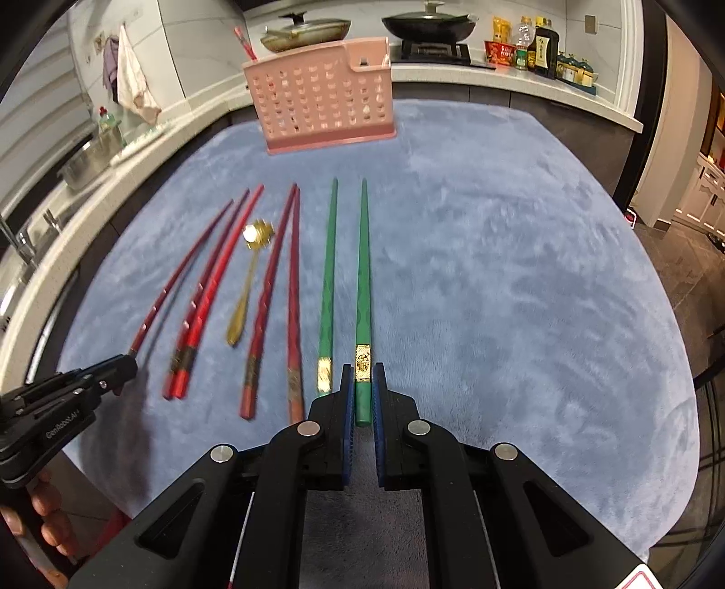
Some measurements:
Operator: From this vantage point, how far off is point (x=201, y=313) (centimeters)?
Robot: Looks like 19 centimeters.
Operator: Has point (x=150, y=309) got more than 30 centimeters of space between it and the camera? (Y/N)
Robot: N
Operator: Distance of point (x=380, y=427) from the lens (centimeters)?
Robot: 8 centimeters, roughly.
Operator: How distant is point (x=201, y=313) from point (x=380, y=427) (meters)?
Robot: About 0.18 meters, straight-line.
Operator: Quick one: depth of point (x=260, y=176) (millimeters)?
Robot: Roughly 311 millimeters.
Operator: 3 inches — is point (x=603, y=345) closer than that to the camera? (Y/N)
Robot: N
